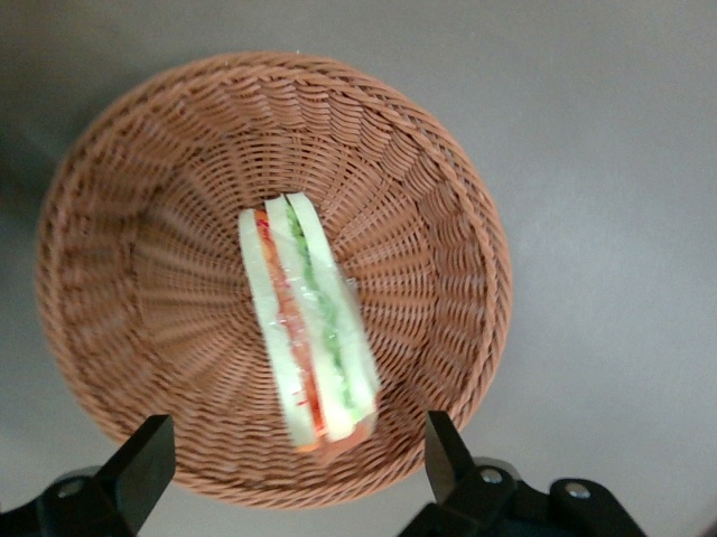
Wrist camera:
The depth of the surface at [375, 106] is two hundred thirty-nine millimetres.
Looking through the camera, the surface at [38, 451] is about three hundred fifty-two millimetres away.
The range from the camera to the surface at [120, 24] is two hundred seventy-nine millimetres.
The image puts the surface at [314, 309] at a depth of two hundred thirty-five millimetres.
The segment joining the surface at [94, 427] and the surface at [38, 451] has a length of fifty-three millimetres.
